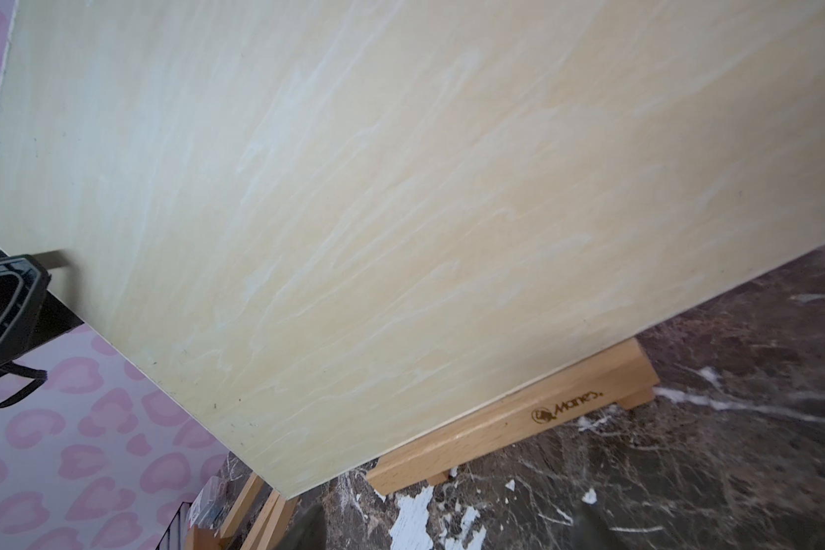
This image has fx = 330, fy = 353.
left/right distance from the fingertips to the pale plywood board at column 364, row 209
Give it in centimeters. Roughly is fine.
Left 4 cm
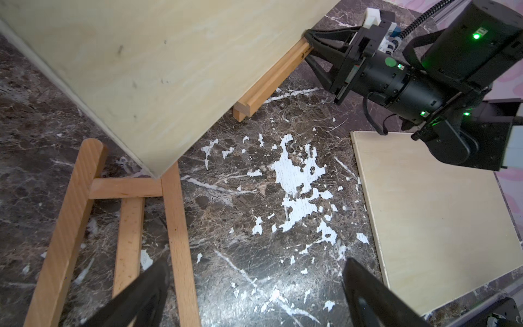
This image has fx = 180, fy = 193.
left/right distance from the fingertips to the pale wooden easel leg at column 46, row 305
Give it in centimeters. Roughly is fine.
Left 17 cm
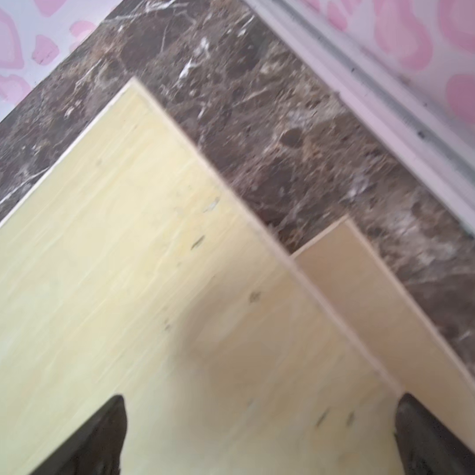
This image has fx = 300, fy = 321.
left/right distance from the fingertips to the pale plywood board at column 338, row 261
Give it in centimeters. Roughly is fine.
Right 4 cm
